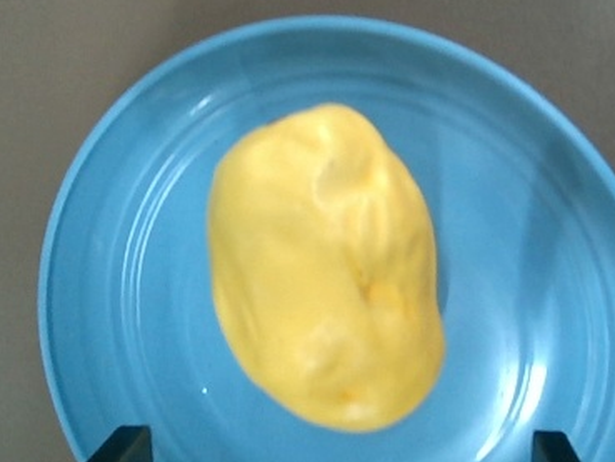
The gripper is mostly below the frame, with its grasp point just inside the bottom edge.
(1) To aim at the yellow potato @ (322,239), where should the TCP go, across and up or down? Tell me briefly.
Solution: Move 0.6 cm left and 5.3 cm up.
